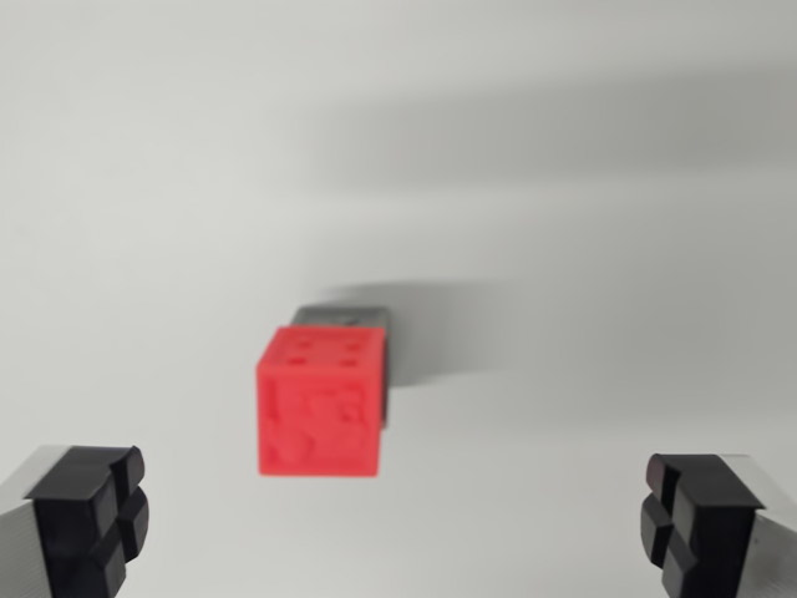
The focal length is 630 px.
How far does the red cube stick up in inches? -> around 4 inches
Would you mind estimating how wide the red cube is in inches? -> around 2 inches
